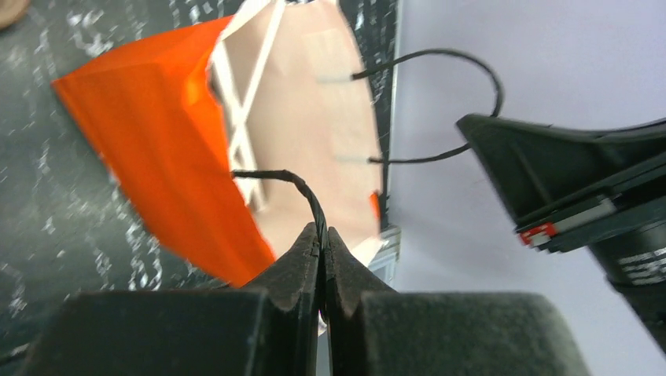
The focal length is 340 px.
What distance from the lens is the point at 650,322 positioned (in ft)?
0.624

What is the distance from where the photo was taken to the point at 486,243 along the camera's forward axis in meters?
0.681

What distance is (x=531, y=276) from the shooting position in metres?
0.630

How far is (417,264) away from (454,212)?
16.9 centimetres

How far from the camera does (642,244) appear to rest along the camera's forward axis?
7.04 inches

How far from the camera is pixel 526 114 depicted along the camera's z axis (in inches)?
23.32

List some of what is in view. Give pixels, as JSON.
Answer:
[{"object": "black handle", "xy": [302, 184]}]

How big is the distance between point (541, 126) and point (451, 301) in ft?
0.723

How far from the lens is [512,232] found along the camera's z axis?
64.0 centimetres

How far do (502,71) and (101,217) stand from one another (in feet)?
2.167

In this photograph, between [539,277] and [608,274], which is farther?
[539,277]

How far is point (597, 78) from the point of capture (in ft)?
1.702

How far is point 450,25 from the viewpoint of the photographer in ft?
2.176

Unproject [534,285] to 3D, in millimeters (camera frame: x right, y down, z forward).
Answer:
(372, 180, 628)

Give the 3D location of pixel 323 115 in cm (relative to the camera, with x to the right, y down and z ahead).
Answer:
(-0.9, -6.7, 31.6)

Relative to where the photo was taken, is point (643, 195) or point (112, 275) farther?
point (112, 275)

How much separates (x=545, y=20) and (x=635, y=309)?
0.526 meters

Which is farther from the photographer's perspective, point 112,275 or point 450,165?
point 450,165
